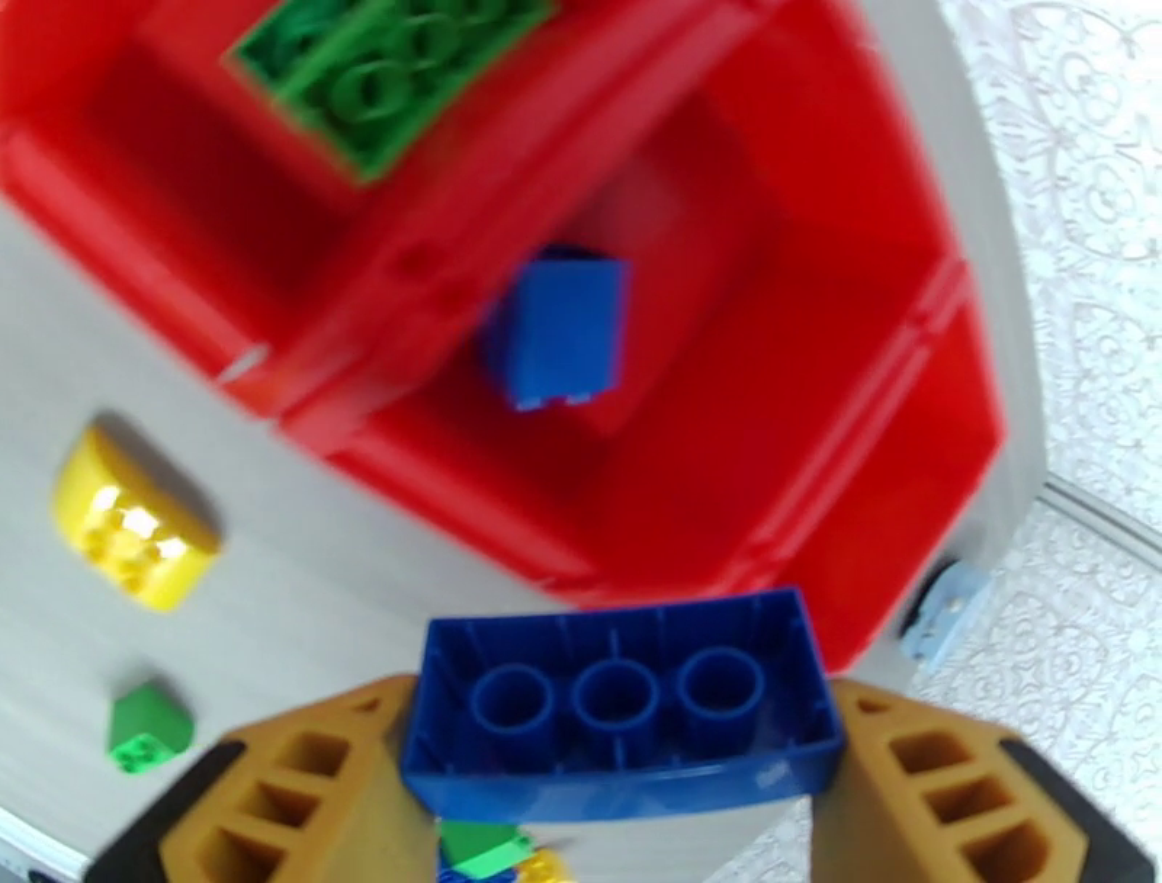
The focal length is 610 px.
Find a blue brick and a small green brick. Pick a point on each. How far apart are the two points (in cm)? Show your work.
Blue brick: pixel (554, 328), depth ≈ 16.3 cm
Small green brick: pixel (478, 850), depth ≈ 25.9 cm
Difference in the image plane ≈ 26.2 cm
Depth difference = 25.9 − 16.3 = 9.6 cm
Straight-line distance = √(difference in the image plane² + depth difference²) = √(26.2² + 9.6²) = 27.9 cm
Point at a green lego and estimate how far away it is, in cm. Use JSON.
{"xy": [360, 71], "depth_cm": 10.7}
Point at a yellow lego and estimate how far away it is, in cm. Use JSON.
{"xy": [115, 516], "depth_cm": 13.1}
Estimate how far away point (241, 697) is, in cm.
19.2
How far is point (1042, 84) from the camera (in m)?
0.233
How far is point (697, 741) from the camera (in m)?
0.079
